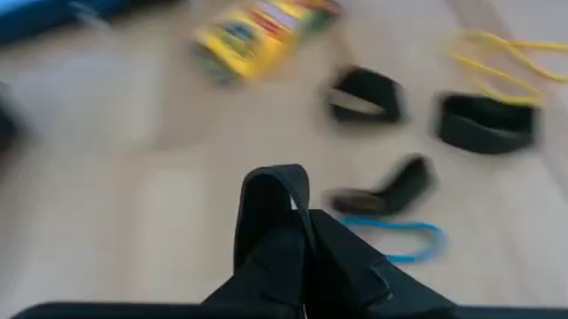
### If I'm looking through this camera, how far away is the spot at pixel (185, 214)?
Approx. 9.5 inches.

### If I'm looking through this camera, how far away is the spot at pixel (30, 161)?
Approx. 12.2 inches.

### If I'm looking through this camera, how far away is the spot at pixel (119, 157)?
Approx. 11.2 inches.

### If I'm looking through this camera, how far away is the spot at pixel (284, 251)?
Approx. 3.1 inches.

